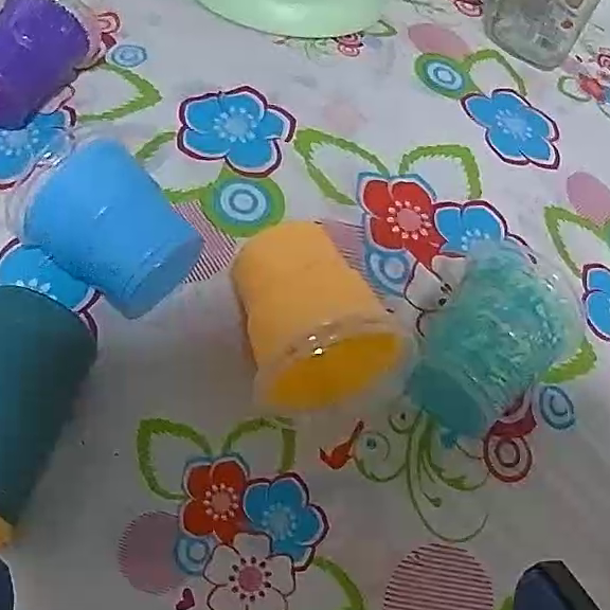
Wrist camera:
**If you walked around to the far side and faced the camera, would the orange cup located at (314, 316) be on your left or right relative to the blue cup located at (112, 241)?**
left

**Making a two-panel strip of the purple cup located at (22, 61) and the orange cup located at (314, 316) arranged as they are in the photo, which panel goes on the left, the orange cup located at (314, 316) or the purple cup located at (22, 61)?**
the purple cup

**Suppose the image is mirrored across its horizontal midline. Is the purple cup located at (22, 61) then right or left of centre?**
left

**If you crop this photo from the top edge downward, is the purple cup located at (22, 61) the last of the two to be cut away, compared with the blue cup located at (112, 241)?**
no

